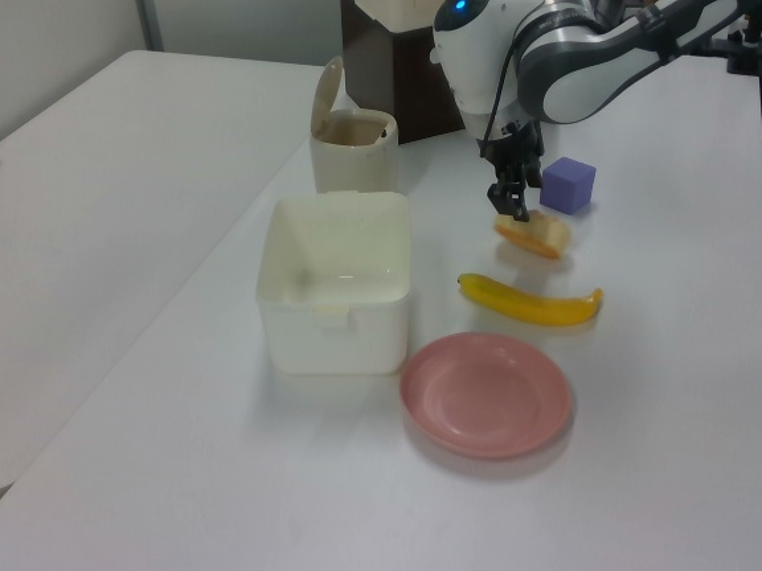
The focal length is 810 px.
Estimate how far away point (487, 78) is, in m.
0.935
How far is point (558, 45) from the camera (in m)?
0.845
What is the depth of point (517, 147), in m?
1.032
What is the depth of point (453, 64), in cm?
92.9
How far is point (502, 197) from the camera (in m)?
1.062
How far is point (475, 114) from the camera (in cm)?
98.3
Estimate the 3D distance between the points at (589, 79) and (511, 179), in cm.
25.1
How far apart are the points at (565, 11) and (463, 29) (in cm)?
11.1
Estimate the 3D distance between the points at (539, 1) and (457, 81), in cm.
12.5
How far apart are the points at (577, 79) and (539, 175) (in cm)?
32.3
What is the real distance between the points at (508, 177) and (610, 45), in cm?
27.0
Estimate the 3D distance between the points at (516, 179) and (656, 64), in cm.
27.8
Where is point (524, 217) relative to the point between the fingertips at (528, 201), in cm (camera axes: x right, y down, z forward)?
-1.1, 2.4, -2.4
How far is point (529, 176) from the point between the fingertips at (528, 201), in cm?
3.6
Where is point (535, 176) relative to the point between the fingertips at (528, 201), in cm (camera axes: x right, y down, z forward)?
0.8, -3.5, -0.8
